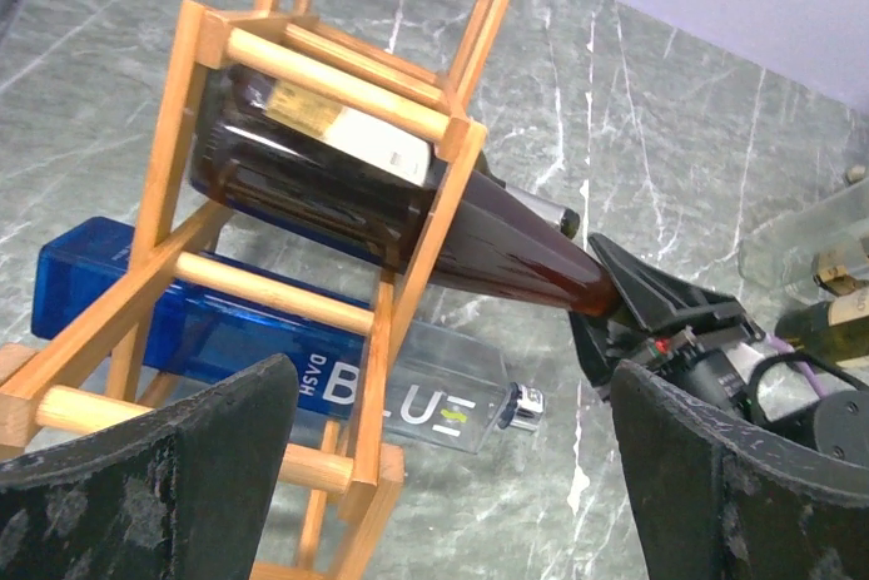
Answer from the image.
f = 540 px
Q1. how much left or right till im lined up with the wine rack located at (24, 397)
A rough figure will do. Tell me briefly.
A1. About 125 millimetres left, I think.

